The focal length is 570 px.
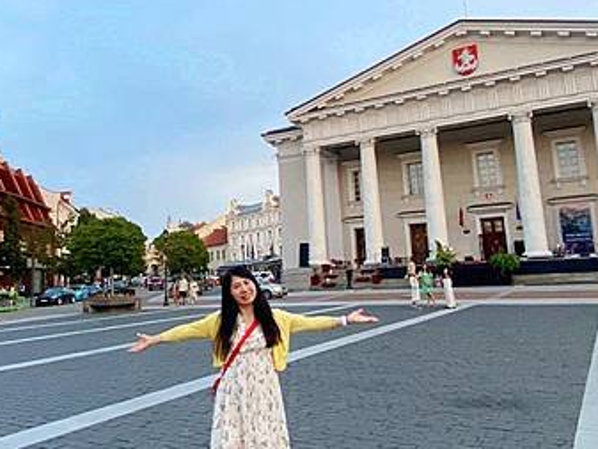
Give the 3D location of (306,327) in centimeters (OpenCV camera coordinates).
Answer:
(4, 66, 378)

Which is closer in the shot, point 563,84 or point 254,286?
point 254,286

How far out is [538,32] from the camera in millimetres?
34736

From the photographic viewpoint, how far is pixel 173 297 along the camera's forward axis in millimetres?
32816

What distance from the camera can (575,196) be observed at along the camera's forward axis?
3665 centimetres

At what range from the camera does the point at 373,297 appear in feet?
87.8

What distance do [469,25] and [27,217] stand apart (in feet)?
144

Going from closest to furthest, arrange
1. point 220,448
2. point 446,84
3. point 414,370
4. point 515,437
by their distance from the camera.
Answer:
point 220,448, point 515,437, point 414,370, point 446,84

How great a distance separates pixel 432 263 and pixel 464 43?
1435 cm

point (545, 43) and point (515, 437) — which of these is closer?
point (515, 437)

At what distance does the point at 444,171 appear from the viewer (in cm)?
4028

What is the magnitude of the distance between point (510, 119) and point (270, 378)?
3532cm

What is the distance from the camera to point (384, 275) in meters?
35.6

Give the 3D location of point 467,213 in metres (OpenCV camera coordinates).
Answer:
(11.01, -0.76, 39.37)

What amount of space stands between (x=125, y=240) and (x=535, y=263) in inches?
1538

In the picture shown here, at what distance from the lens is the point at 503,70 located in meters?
35.3

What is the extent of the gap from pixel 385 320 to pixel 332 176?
26824 mm

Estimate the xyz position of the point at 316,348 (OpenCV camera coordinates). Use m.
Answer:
(0.31, 2.42, 11.45)

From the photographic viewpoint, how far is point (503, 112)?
116 ft

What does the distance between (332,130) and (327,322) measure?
37168 mm

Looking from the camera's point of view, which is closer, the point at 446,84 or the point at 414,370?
the point at 414,370

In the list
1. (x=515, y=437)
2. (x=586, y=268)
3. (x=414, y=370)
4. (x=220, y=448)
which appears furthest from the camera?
(x=586, y=268)

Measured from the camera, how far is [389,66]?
127 feet
